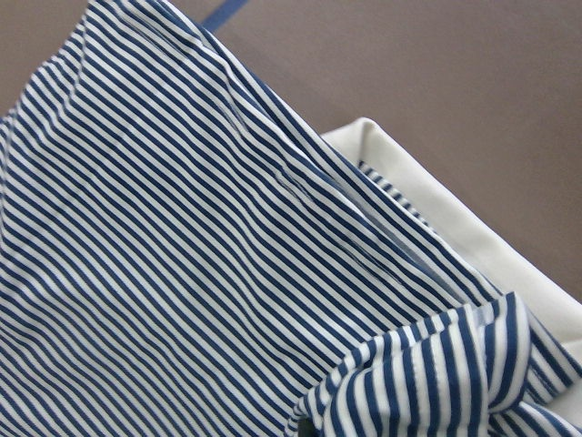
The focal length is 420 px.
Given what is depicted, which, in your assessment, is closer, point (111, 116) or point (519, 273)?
point (519, 273)

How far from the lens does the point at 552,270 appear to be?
0.210 metres

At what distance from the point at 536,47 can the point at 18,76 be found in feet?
0.982

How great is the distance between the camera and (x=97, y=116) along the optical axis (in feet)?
0.778

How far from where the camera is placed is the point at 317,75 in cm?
23.1

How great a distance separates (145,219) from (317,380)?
0.128 meters

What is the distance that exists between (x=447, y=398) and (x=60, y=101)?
10.08 inches

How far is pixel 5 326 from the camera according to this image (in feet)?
0.809

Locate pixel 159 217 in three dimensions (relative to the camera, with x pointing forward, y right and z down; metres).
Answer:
(0.237, -0.075, 0.000)

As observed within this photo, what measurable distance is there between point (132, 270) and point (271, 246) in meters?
0.083

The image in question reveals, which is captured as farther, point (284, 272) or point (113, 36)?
point (113, 36)

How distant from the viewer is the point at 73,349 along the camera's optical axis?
24.0 centimetres

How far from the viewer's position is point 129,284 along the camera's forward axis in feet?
0.774

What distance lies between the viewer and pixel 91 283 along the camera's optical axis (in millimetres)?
239

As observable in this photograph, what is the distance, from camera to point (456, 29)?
22.4 cm

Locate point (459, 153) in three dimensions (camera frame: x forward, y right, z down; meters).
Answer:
(0.220, 0.088, -0.033)

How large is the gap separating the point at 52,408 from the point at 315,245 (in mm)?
183

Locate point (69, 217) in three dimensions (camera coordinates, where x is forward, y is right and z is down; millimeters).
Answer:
(247, -131, 0)

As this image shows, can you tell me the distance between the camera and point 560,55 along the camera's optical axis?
21.6cm

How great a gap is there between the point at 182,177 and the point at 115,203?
4.3 centimetres

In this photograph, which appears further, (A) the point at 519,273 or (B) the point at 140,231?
(B) the point at 140,231
